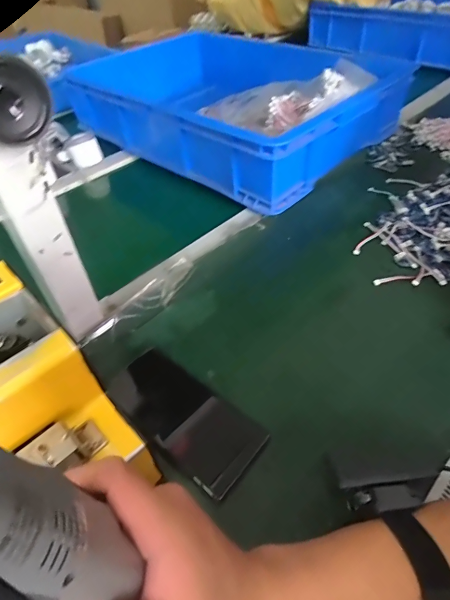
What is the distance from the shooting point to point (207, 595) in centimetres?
17.6

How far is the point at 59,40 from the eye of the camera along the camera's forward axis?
119.4 centimetres

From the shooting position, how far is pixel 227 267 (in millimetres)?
497

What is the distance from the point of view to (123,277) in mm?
814

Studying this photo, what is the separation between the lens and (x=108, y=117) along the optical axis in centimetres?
74.8

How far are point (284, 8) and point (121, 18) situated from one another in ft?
4.426

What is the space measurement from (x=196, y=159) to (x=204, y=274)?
0.251 m

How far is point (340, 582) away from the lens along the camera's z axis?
0.701 feet

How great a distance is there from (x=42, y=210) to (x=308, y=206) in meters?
0.400

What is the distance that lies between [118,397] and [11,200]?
0.320 m

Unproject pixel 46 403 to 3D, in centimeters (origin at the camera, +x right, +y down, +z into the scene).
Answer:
(-12.2, 7.1, 25.4)

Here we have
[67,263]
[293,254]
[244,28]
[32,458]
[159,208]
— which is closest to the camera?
[32,458]

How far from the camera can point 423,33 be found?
0.996 m

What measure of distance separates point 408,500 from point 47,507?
220 millimetres

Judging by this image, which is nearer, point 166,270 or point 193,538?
point 193,538

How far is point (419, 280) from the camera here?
477mm

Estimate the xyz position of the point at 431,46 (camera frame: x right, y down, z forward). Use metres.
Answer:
(0.560, -0.687, 1.011)

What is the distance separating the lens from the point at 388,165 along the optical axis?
2.186 feet

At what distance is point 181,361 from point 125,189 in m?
0.500

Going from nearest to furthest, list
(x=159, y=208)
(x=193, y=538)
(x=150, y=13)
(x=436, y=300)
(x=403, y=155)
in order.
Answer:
(x=193, y=538) < (x=436, y=300) < (x=403, y=155) < (x=159, y=208) < (x=150, y=13)

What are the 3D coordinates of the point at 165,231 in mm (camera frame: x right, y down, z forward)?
(-131, -148, 810)

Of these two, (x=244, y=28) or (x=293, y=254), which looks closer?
(x=293, y=254)

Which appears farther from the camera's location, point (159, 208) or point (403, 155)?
point (159, 208)
